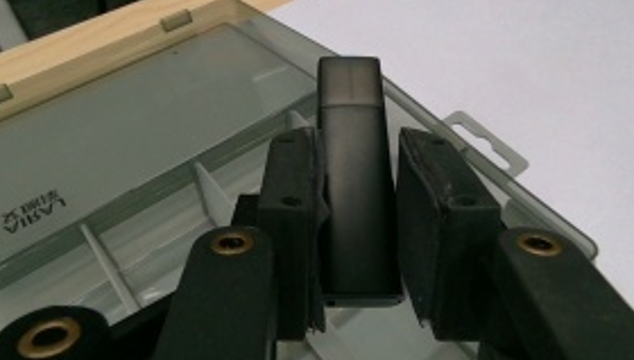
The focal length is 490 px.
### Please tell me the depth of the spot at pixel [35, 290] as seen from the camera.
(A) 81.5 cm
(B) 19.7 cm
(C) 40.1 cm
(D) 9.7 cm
(B)

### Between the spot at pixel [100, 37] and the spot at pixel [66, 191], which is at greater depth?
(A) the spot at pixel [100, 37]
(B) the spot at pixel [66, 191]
(A)

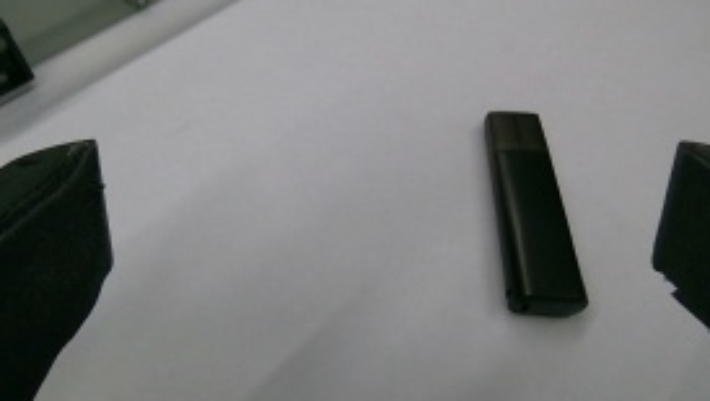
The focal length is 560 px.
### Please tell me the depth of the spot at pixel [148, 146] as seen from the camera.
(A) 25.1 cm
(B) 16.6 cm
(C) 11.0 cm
(B)

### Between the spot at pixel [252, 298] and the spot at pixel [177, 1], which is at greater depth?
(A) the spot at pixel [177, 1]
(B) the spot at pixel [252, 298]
(A)

